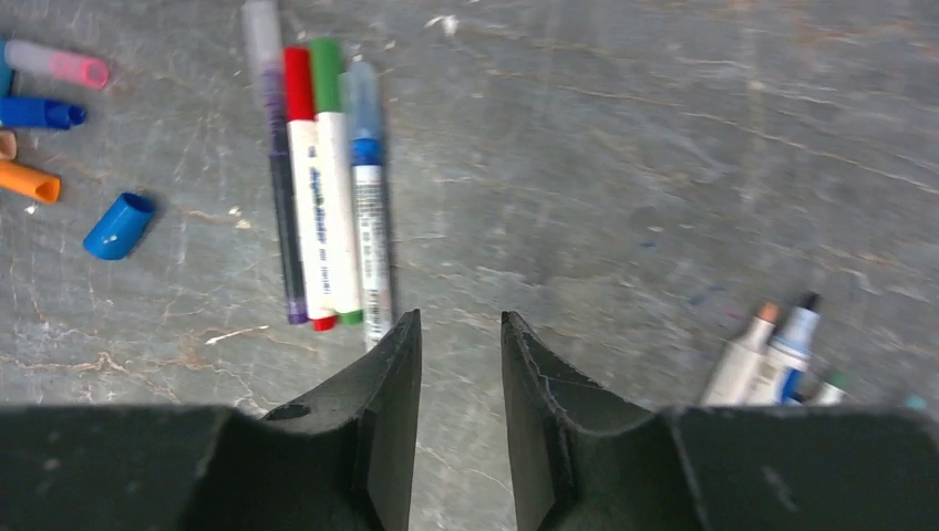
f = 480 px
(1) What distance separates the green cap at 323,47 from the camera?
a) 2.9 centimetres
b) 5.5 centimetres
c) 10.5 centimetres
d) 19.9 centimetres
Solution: d
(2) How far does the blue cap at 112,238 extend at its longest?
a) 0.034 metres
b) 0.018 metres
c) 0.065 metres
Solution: a
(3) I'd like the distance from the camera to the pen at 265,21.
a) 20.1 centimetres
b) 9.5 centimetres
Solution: a
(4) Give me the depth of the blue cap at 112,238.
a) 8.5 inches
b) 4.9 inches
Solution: a
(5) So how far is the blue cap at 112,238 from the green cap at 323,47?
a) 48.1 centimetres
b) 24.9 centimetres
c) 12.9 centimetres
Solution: c
